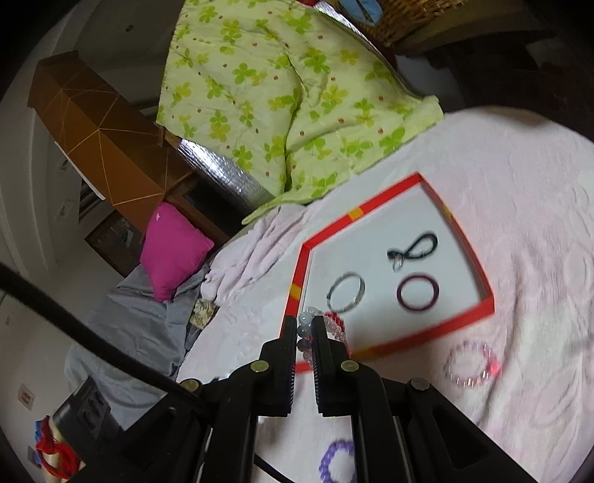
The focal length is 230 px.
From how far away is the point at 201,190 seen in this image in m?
1.068

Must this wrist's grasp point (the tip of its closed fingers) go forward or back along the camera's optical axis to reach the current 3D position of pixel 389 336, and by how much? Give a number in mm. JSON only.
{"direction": "forward", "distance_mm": 93}

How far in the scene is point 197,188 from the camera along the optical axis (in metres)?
1.051

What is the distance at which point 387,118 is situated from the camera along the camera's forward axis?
1.965ft

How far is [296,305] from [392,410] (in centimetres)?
30.5

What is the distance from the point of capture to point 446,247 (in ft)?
0.767

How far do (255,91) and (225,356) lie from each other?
35.25 inches

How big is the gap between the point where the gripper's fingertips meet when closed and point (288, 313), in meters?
0.225

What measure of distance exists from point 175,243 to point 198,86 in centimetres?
73.1

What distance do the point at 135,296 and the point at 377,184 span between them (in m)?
1.061

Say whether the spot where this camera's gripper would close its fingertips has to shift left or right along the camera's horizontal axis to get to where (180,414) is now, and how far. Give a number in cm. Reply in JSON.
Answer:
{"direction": "left", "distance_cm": 4.0}

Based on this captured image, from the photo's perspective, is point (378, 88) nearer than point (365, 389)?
No

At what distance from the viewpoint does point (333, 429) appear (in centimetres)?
19.4

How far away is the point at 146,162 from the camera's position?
86.8cm

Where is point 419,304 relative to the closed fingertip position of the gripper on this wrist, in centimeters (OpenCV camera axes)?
(12.6, 0.9, 8.9)

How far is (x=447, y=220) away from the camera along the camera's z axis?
0.835 feet

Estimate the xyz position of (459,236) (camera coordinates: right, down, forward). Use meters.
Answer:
(0.186, -0.031, 0.221)

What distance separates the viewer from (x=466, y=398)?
0.408 feet

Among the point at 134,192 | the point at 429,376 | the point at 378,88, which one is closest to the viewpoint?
the point at 429,376

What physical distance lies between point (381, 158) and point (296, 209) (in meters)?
0.309

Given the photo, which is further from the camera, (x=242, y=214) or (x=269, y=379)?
(x=242, y=214)

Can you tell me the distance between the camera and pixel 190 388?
0.066 metres

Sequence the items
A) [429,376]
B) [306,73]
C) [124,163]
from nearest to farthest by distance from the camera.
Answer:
1. [429,376]
2. [306,73]
3. [124,163]

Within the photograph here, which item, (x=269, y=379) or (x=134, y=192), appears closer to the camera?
(x=269, y=379)

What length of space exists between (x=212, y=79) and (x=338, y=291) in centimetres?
101.8

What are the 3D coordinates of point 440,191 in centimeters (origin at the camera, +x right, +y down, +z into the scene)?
(22.3, -11.2, 30.3)

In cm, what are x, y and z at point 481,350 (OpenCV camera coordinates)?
(15.7, 7.7, 14.1)
